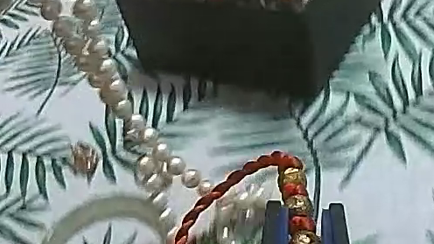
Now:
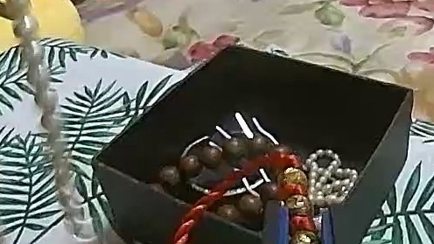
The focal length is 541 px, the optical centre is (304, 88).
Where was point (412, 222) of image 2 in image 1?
[398, 26]
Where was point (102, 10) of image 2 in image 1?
out of view
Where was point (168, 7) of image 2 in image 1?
out of view
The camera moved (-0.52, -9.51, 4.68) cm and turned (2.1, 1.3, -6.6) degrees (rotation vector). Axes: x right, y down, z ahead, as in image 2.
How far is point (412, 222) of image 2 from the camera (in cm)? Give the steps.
Same point in image 1: (398, 26)
Lens distortion: too large to triangulate
Depth by eye ≈ 29.1 cm
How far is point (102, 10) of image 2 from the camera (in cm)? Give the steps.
Same point in image 1: out of view, so can't triangulate
Depth by eye ≈ 98.5 cm
